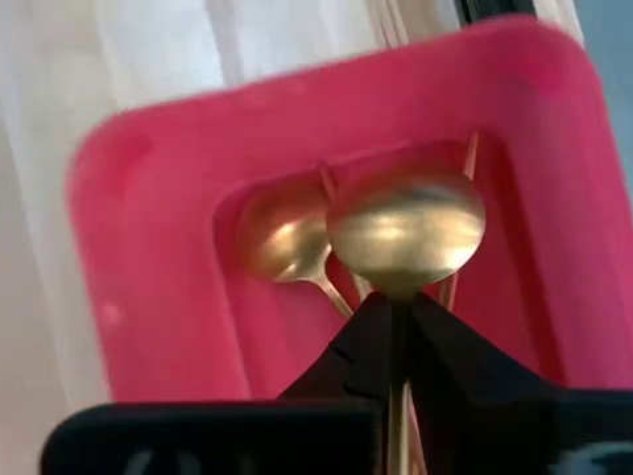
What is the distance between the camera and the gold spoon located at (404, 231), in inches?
4 inches

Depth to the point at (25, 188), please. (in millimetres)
177 millimetres

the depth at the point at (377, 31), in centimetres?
16 centimetres

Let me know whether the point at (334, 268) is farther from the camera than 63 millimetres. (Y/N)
Y

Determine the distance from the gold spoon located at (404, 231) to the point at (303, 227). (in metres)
0.06 metres

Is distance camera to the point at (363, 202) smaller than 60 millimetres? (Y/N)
N

